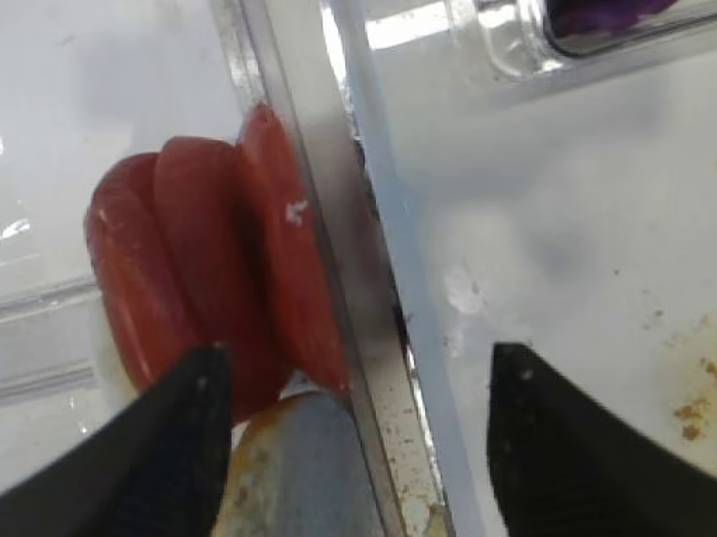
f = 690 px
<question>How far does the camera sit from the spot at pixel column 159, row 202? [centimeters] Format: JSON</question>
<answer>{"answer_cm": 18}</answer>
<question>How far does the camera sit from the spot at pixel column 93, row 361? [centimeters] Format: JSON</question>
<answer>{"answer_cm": 24}</answer>
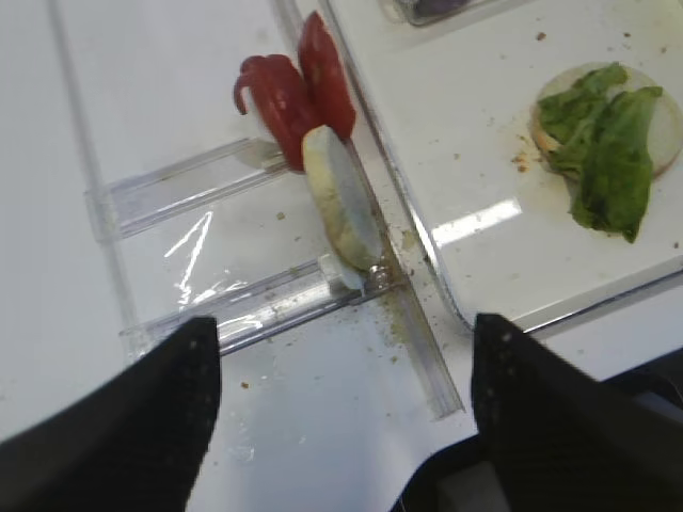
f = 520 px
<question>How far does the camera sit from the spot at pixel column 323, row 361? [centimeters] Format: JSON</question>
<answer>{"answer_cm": 33}</answer>
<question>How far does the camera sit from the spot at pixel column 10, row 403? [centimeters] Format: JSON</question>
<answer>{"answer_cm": 33}</answer>
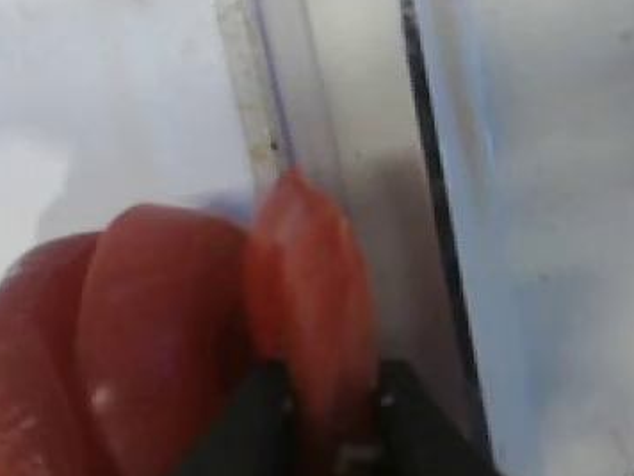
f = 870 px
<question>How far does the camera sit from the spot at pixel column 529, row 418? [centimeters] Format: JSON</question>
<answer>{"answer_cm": 17}</answer>
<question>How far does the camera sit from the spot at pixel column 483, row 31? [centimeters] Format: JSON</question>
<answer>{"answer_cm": 15}</answer>
